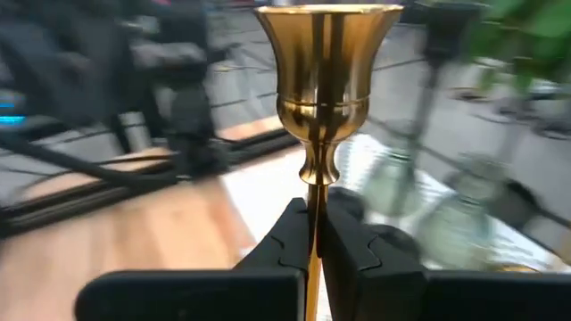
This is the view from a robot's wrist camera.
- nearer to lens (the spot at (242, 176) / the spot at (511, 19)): the spot at (511, 19)
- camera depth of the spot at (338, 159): 0.394 metres
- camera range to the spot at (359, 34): 0.068 metres
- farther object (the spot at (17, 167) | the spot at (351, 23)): the spot at (17, 167)
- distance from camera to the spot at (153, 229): 0.510 metres
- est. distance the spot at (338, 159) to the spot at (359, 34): 0.331 metres
